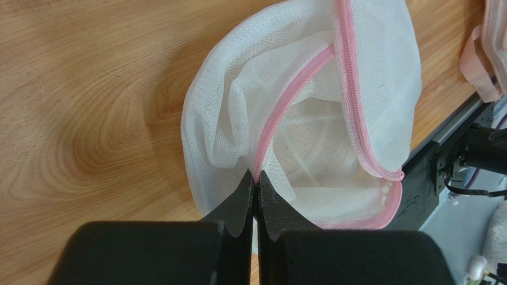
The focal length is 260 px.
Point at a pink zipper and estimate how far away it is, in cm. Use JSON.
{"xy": [324, 56], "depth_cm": 12.1}
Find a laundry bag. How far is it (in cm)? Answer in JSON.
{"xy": [321, 151], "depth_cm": 16.8}
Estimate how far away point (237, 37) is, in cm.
12.0
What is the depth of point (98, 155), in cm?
12.2
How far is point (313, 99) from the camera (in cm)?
15.6
